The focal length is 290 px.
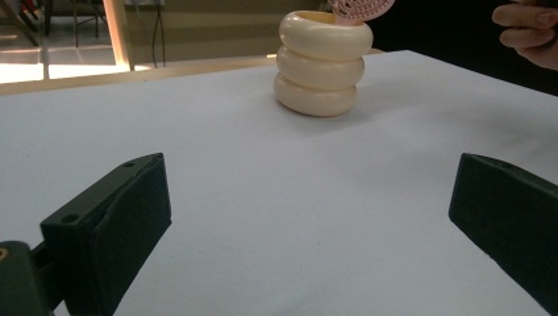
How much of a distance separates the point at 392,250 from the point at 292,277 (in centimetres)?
7.0

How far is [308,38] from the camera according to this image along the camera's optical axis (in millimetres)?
283

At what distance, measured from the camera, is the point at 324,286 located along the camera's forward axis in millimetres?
158

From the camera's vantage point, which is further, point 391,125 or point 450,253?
point 391,125

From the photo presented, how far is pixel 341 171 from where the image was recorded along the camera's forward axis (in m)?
0.248

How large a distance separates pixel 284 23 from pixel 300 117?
0.333 feet

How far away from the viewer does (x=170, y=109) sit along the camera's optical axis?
309 mm

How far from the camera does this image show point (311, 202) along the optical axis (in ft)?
0.699

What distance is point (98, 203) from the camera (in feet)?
0.203

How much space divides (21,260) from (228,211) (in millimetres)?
148

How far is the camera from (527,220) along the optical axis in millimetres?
67

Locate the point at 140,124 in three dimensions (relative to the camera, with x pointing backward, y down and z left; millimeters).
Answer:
(-277, -32, 134)

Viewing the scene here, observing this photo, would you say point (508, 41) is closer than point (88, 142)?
No

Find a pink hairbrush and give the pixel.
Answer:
(361, 7)

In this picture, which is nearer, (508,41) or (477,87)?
(508,41)

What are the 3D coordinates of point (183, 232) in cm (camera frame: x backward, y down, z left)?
(-17.9, 4.7, 5.9)

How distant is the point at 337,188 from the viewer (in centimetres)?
22.8

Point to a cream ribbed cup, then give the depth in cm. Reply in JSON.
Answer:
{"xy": [319, 63], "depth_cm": 29.5}
